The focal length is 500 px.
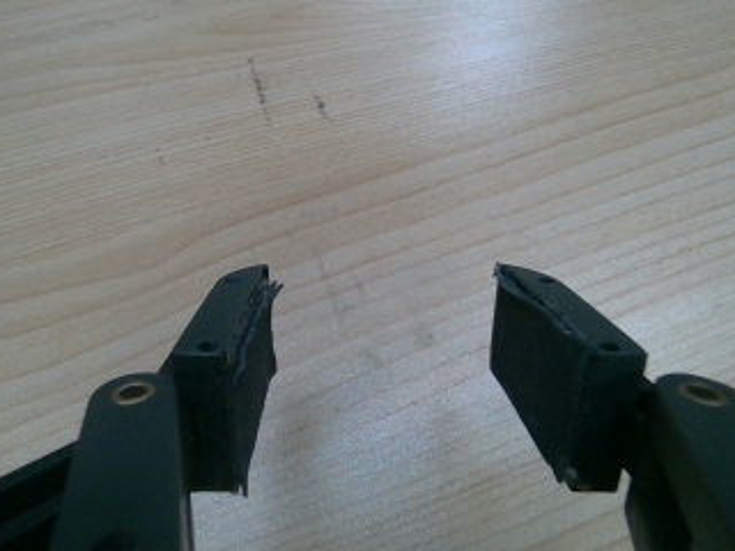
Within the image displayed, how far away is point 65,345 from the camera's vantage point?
0.14m

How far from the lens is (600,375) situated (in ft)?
0.24

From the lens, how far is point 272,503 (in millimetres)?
120

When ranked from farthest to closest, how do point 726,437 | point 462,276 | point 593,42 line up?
point 593,42, point 462,276, point 726,437

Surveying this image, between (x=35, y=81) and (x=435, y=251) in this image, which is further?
(x=35, y=81)

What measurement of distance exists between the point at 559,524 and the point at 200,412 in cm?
9.3

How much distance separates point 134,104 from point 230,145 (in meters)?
0.05

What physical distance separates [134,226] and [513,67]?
0.16 m

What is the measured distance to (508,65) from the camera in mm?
202

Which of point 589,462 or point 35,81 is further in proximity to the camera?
point 35,81

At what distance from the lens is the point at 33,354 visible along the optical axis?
0.450 feet

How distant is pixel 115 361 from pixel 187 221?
0.05 metres

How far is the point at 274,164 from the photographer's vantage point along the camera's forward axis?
17.5cm

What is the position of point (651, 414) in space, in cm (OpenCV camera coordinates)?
(3.7, 1.8, 6.9)

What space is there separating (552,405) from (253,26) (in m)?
0.20

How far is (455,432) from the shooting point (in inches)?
5.13

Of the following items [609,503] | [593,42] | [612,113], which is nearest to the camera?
[609,503]

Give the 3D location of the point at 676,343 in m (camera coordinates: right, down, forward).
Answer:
(0.086, 0.019, 0.145)

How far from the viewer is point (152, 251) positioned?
156 mm

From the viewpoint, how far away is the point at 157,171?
0.17 metres

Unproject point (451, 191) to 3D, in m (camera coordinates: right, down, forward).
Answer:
(0.028, -0.028, 0.170)

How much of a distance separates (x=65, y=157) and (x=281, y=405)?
126 millimetres

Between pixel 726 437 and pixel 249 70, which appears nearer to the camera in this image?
pixel 726 437
